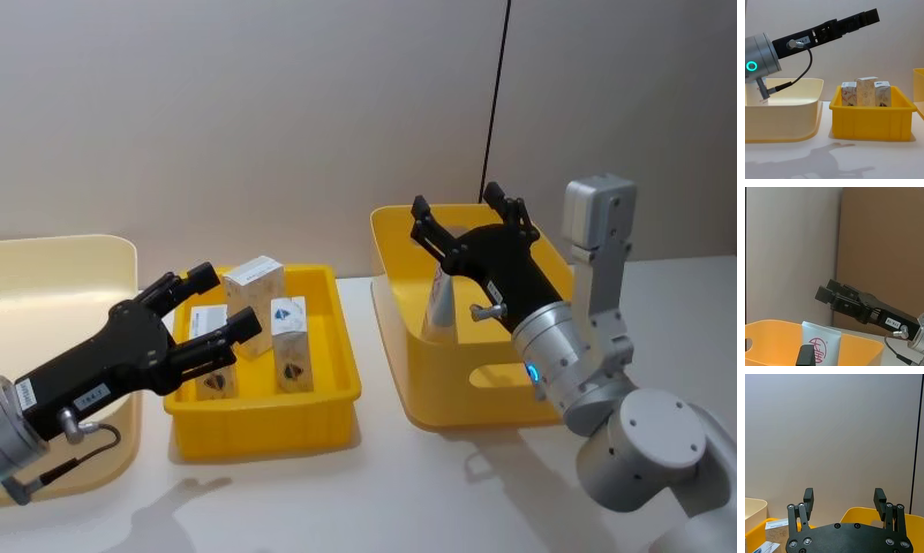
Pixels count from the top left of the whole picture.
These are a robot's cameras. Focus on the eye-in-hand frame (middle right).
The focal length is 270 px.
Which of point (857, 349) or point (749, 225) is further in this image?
point (749, 225)

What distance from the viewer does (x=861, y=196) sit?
96.5cm

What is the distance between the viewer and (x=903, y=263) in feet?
2.980

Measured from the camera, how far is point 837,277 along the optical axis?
102.6 centimetres

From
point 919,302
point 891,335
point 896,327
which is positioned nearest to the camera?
point 896,327

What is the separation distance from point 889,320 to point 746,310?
1.254 ft

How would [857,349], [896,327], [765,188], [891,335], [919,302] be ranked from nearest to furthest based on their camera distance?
[896,327], [857,349], [765,188], [919,302], [891,335]

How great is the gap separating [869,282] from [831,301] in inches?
24.61

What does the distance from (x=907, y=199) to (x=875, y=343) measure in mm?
551

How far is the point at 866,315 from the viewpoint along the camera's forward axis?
34.9cm

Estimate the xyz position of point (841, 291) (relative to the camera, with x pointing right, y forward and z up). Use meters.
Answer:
(0.010, 0.385, -0.022)

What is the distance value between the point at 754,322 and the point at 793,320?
0.207m

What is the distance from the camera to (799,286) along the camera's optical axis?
2.704 ft

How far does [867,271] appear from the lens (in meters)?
0.971

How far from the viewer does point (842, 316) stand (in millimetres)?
1026

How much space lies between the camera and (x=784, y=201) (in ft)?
2.375

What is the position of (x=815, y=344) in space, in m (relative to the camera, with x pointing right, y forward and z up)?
(-0.029, 0.416, -0.105)

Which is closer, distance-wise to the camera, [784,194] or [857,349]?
[857,349]

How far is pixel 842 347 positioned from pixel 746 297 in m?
0.242

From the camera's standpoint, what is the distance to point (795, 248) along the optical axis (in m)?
0.783

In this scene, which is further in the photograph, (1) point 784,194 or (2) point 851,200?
(2) point 851,200

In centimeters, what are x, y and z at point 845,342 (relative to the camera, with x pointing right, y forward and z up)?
(2.4, 57.0, -14.0)

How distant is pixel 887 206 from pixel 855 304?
0.652m
